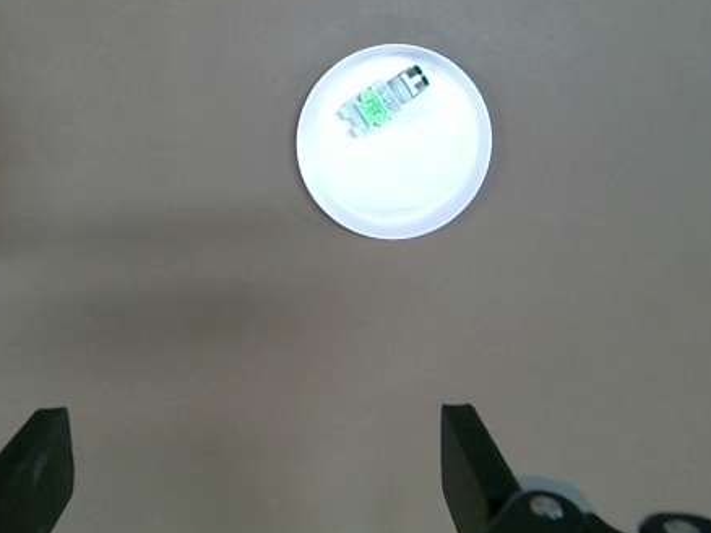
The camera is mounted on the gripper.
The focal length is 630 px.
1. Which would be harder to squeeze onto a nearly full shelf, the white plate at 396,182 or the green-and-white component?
the white plate
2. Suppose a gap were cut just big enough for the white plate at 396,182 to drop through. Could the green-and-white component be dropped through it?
yes
